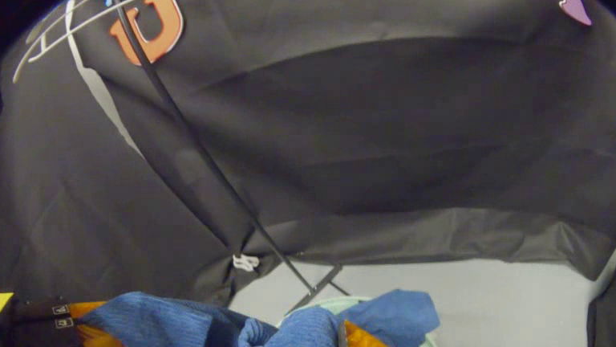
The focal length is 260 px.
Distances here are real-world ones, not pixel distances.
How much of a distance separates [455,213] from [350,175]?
1.426 ft

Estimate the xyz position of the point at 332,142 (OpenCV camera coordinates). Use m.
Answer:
(0.062, -0.092, 0.662)

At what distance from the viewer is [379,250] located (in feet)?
2.883

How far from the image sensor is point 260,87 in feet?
1.864

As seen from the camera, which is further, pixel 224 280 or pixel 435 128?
pixel 224 280

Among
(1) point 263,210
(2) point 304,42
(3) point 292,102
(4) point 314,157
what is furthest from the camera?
(1) point 263,210

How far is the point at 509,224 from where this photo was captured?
28.45 inches

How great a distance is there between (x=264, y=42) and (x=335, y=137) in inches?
12.67

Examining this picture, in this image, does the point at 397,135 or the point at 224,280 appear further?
the point at 224,280

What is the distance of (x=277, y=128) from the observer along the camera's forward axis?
0.640 metres

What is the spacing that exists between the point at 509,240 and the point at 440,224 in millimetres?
295

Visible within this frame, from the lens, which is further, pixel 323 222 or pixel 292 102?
pixel 323 222

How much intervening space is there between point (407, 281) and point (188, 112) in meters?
0.905

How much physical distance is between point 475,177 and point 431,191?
15.6 cm

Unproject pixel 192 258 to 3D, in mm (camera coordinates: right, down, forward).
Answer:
(-499, 378, 955)

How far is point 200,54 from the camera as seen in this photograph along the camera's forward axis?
19.96 inches

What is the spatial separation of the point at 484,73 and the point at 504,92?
83 millimetres

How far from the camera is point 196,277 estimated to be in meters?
0.975

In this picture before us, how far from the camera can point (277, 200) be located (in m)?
0.808

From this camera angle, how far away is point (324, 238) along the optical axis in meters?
0.911

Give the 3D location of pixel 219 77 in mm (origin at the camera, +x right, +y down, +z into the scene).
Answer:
(-207, -264, 547)

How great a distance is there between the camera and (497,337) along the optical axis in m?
0.457

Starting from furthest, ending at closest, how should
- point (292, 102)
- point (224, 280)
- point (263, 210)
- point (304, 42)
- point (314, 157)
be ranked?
point (224, 280)
point (263, 210)
point (314, 157)
point (292, 102)
point (304, 42)
